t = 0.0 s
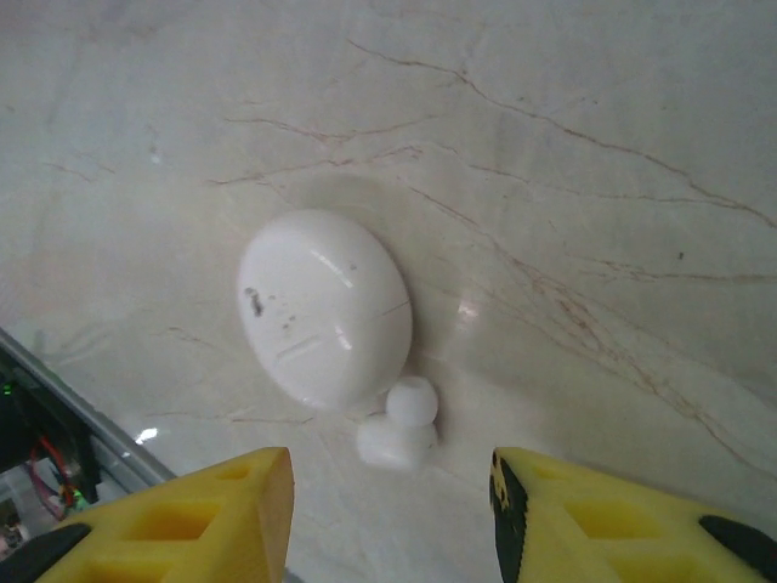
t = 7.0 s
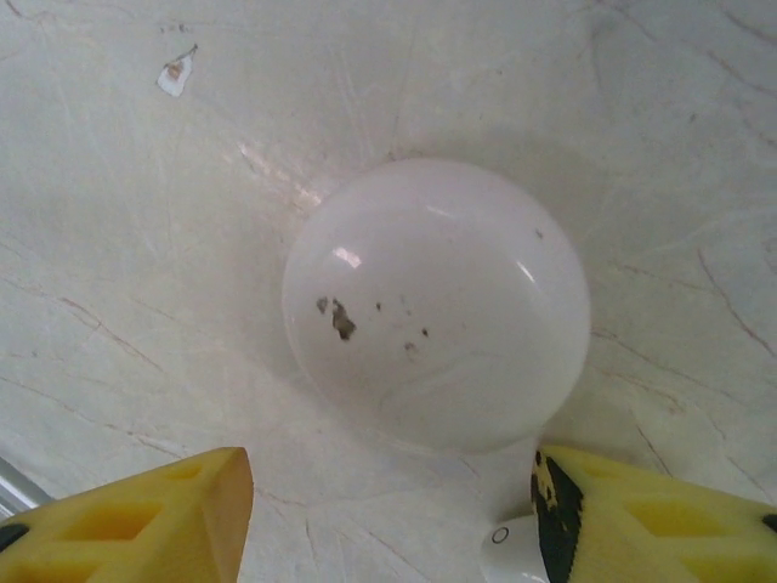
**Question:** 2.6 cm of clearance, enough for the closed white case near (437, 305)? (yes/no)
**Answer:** No.

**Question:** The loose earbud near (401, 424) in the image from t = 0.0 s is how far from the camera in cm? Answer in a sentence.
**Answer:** Measured from the camera, the loose earbud near (401, 424) in the image from t = 0.0 s is 11.3 cm away.

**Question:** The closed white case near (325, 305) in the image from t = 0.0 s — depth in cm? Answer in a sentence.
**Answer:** From the lens, the closed white case near (325, 305) in the image from t = 0.0 s is about 10.0 cm away.

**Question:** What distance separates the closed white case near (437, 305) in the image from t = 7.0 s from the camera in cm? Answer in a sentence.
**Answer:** The z-distance from the camera to the closed white case near (437, 305) in the image from t = 7.0 s is 6.6 cm.

